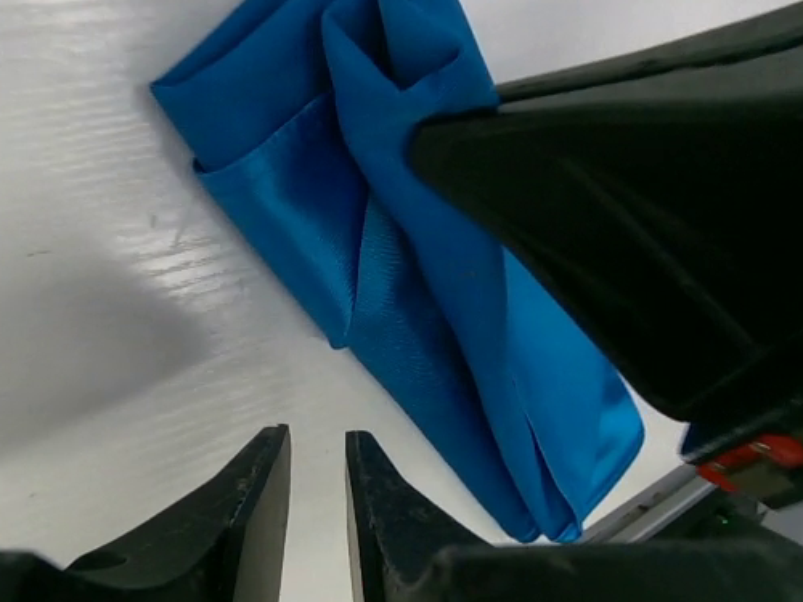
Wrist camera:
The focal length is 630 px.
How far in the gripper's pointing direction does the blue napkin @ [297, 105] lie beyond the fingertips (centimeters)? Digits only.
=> 6.7
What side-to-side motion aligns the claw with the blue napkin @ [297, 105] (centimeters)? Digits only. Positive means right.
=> -0.4
